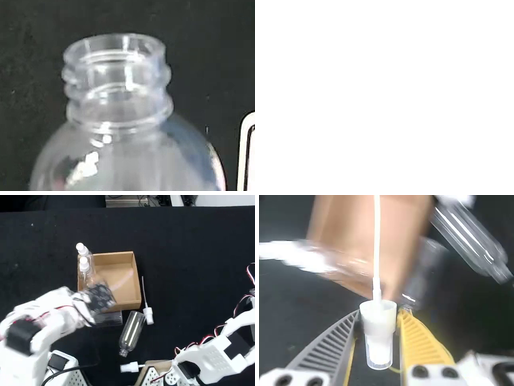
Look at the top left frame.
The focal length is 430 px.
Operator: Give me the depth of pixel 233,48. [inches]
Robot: 8.2 inches
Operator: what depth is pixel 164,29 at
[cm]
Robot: 20.4 centimetres
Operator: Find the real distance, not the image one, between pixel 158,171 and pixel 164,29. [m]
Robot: 0.115 metres
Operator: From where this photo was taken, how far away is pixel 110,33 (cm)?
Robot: 20.3 centimetres
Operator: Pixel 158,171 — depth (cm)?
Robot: 10.0 centimetres
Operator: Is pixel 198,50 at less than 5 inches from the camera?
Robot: Nope
